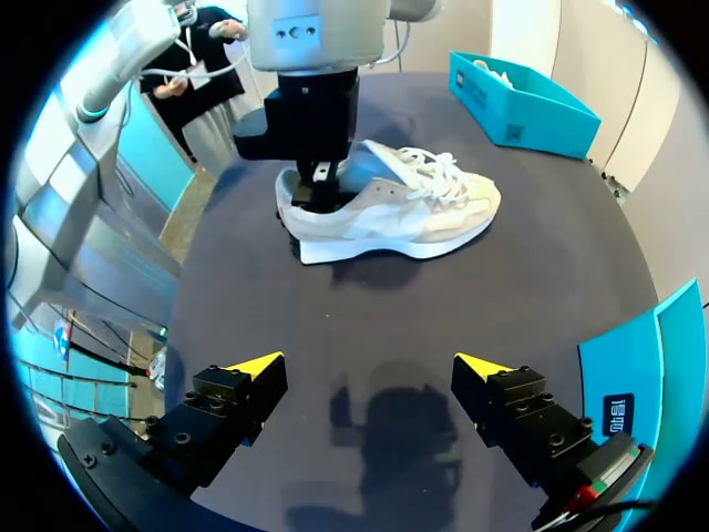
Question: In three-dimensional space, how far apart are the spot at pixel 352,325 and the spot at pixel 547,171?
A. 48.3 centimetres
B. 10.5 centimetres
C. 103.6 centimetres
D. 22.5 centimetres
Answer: A.

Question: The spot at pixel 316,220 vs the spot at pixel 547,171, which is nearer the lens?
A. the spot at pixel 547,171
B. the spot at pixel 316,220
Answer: B.

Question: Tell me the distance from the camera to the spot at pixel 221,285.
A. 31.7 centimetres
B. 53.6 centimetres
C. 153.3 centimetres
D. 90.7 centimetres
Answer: A.

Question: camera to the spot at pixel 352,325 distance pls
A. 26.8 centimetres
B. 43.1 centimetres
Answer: A.

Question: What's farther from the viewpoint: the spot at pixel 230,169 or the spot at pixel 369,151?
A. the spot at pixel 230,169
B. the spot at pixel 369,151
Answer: A.

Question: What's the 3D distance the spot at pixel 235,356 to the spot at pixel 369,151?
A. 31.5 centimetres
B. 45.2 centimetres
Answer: A.

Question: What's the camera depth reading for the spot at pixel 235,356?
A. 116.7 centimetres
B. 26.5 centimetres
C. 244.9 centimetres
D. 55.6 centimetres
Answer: B.

